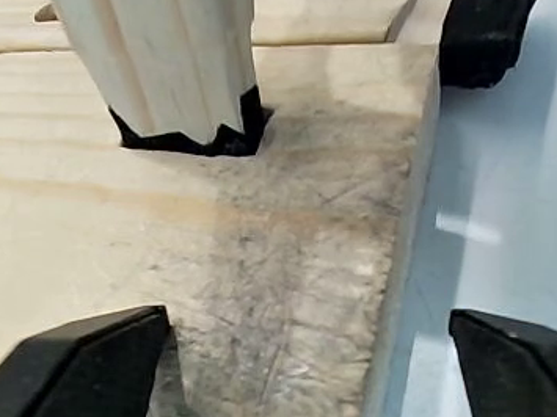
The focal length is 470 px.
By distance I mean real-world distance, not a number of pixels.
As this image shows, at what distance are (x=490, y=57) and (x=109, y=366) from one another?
0.123 metres

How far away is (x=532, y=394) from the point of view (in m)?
0.062

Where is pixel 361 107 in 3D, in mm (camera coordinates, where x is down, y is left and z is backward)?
(-23, -20, -116)

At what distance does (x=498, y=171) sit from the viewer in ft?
0.427

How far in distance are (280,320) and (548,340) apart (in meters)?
0.047

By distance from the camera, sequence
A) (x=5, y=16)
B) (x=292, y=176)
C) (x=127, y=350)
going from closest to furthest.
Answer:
1. (x=127, y=350)
2. (x=292, y=176)
3. (x=5, y=16)

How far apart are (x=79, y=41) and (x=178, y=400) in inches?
3.12

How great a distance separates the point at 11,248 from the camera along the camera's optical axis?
0.120 meters

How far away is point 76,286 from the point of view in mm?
109

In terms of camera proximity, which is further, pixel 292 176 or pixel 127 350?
pixel 292 176

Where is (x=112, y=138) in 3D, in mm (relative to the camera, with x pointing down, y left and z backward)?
(-18, 43, -132)

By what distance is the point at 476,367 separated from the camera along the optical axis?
8.2 centimetres

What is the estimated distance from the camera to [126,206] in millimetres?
118

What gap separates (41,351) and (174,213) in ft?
0.167

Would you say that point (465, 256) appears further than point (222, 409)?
Yes

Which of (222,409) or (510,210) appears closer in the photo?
(222,409)

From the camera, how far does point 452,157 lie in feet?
0.449

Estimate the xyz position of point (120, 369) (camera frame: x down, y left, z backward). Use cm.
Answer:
(2.6, 2.6, -7.6)

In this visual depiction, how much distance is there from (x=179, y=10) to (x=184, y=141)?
0.033 meters

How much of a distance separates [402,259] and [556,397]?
0.045 meters

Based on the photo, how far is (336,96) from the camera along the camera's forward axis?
0.391 feet

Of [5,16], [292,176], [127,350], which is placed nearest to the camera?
[127,350]

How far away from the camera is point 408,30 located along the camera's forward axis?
0.450 ft
